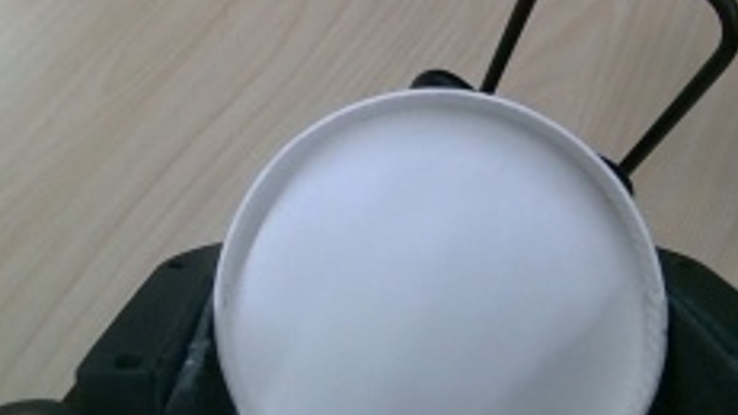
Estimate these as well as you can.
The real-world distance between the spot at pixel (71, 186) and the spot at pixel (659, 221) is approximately 0.27 m.
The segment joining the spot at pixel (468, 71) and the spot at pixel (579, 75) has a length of 0.06 m.
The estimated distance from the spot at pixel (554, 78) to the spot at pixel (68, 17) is 0.24 m.
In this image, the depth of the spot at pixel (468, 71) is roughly 0.35 m.
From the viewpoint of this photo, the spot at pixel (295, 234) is 0.09 m away.
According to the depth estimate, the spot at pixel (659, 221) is 0.32 m from the camera.
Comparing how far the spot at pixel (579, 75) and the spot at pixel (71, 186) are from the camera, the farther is the spot at pixel (579, 75).
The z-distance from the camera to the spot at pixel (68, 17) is 0.35 m.
